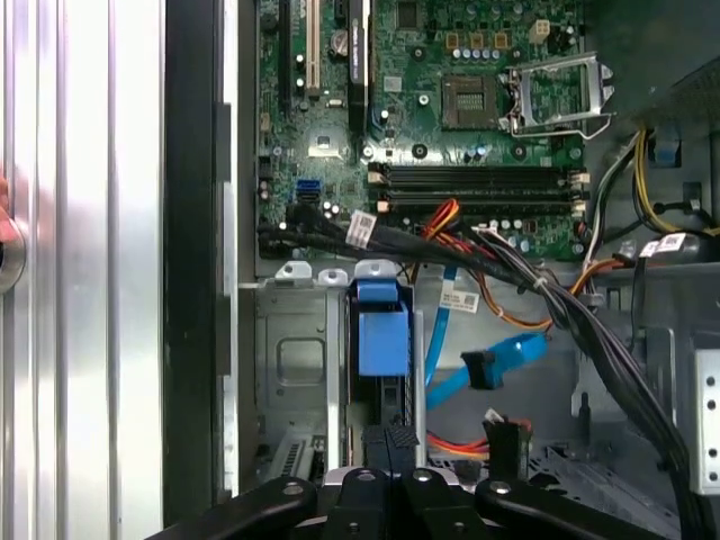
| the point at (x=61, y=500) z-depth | 33.9 cm |
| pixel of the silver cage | (x=288, y=371) |
